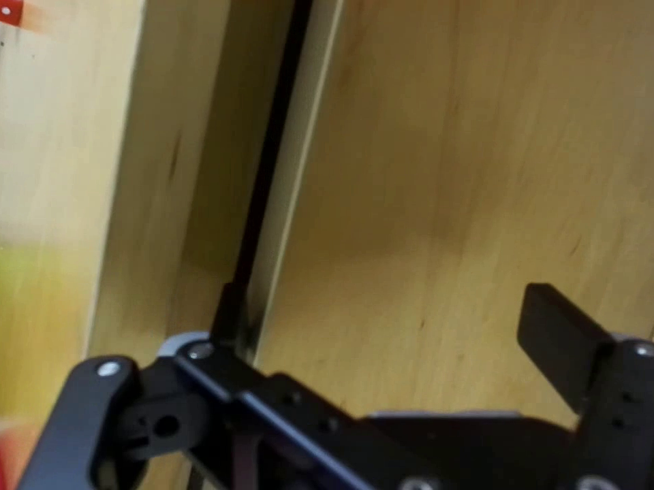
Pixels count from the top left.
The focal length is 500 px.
The distance from the camera to the spot at pixel (651, 446) is 0.08 m.
Between the spot at pixel (345, 435) and the spot at pixel (50, 360), the greater distance from the camera belongs to the spot at pixel (50, 360).
Relative to the camera, the spot at pixel (88, 72) sits at a depth of 0.15 m.
The spot at pixel (267, 90) has a depth from the camera of 0.15 m.
The spot at pixel (135, 339) lies at roughly 0.14 m from the camera.
Measured from the camera, the spot at pixel (89, 26) is 0.15 m away.
